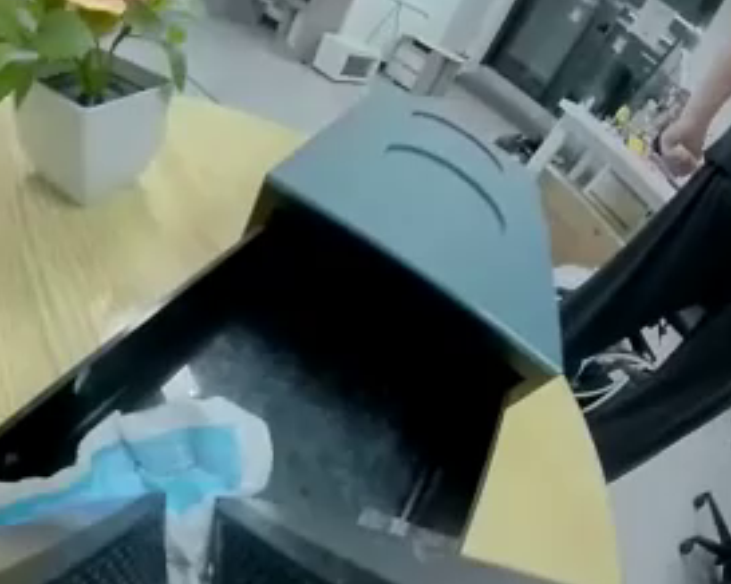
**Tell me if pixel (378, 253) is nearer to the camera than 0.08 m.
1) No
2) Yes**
1

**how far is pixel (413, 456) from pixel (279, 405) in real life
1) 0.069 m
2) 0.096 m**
1

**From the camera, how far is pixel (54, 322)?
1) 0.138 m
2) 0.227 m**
1

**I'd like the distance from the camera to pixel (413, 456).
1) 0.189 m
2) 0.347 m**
1

